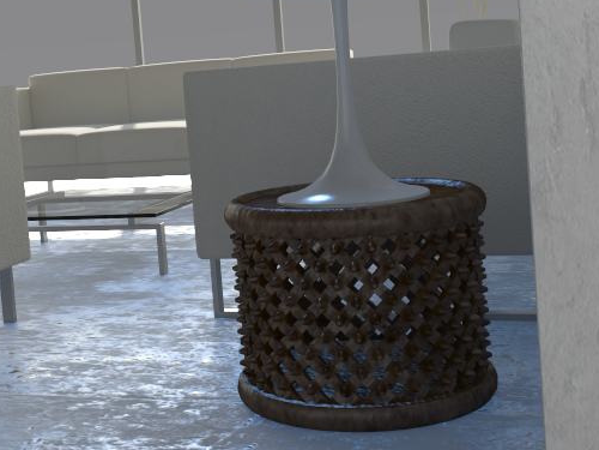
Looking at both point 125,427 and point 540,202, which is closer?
point 540,202

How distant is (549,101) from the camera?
3.81 feet

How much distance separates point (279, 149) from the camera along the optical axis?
2.40 metres

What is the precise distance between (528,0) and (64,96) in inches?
177

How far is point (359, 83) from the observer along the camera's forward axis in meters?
2.33

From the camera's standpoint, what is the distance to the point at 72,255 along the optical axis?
3622 millimetres

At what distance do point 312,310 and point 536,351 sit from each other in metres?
0.61

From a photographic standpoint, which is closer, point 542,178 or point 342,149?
point 542,178

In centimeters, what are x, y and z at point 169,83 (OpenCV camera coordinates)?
(-64, -70, 521)

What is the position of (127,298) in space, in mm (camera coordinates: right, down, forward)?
(-462, 197, 2849)

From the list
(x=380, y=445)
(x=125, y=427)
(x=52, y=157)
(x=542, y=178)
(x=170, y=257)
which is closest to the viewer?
(x=542, y=178)

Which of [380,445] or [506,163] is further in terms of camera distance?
[506,163]

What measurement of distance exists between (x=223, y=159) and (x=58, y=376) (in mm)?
631

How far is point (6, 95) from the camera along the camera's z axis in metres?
2.51

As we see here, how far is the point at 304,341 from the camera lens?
1.74 meters

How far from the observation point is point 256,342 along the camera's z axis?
1.81 meters

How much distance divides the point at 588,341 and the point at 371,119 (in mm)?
1204

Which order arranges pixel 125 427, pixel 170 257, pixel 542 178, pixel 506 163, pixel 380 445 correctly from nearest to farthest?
pixel 542 178 → pixel 380 445 → pixel 125 427 → pixel 506 163 → pixel 170 257

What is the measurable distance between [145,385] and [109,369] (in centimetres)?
16

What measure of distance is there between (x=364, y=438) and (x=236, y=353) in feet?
1.92

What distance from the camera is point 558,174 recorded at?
117 centimetres

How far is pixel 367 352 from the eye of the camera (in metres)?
1.71

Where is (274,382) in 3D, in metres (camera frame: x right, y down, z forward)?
(-0.04, 0.26, 1.79)
